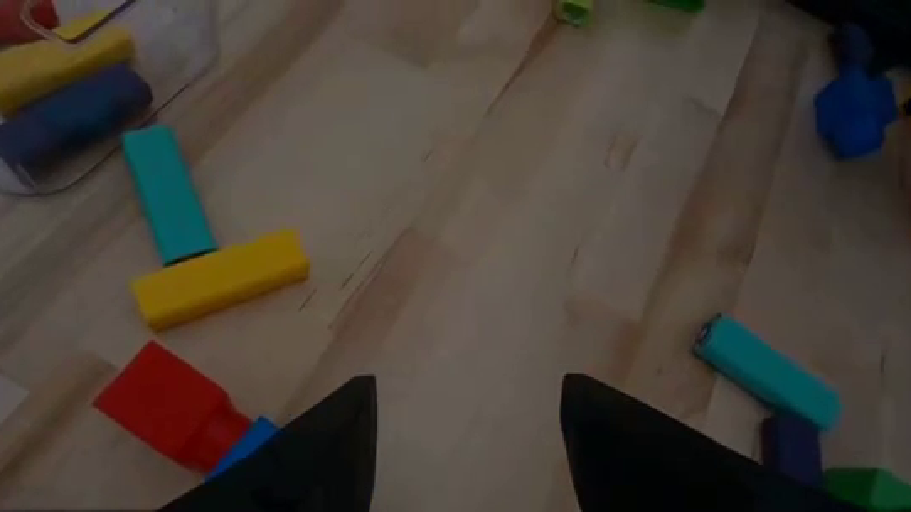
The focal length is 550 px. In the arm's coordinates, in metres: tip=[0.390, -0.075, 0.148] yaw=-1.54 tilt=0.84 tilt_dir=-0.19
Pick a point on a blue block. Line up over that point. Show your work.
Blue block: pixel (175, 218)
Going straight down, the gripper lands at: (370, 498)
Error right in the picture ≈ -0.100 m
Error up in the picture ≈ 0.120 m
Picture right, in the arm's axes = (cos(yaw), sin(yaw)) = (cos(-1.54), sin(-1.54)) = (0.031, -1.000)
Picture up, in the arm's axes = (-sin(yaw), cos(yaw)) = (1.000, 0.031)
Move = error right * picture right + error up * picture up = -0.100 * (0.031, -1.000) + 0.120 * (1.000, 0.031) = (0.117, 0.104) m
Target = tip + move = (0.390, -0.075) + (0.117, 0.104) = (0.507, 0.029) m
Distance to move = sqrt(0.117^2 + 0.104^2) = 0.157 m
Lined up already (within 0.02 m)? 0.157 >= 0.02, so no
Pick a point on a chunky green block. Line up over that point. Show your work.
Chunky green block: pixel (868, 487)
Going straight down, the gripper lands at: (370, 498)
Error right in the picture ≈ 0.229 m
Error up in the picture ≈ 0.007 m
Picture right, in the arm's axes = (cos(yaw), sin(yaw)) = (cos(-1.54), sin(-1.54)) = (0.031, -1.000)
Picture up, in the arm's axes = (-sin(yaw), cos(yaw)) = (1.000, 0.031)
Move = error right * picture right + error up * picture up = 0.229 * (0.031, -1.000) + 0.007 * (1.000, 0.031) = (0.014, -0.229) m
Target = tip + move = (0.390, -0.075) + (0.014, -0.229) = (0.404, -0.304) m
Distance to move = sqrt(0.014^2 + (-0.229)^2) = 0.229 m
Lined up already (within 0.02 m)? 0.229 >= 0.02, so no
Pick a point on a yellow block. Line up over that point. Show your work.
Yellow block: pixel (239, 272)
Going straight down, the gripper lands at: (370, 498)
Error right in the picture ≈ -0.067 m
Error up in the picture ≈ 0.094 m
Picture right, in the arm's axes = (cos(yaw), sin(yaw)) = (cos(-1.54), sin(-1.54)) = (0.031, -1.000)
Picture up, in the arm's axes = (-sin(yaw), cos(yaw)) = (1.000, 0.031)
Move = error right * picture right + error up * picture up = -0.067 * (0.031, -1.000) + 0.094 * (1.000, 0.031) = (0.092, 0.070) m
Target = tip + move = (0.390, -0.075) + (0.092, 0.070) = (0.482, -0.005) m
Distance to move = sqrt(0.092^2 + 0.070^2) = 0.116 m
Lined up already (within 0.02 m)? 0.116 >= 0.02, so no
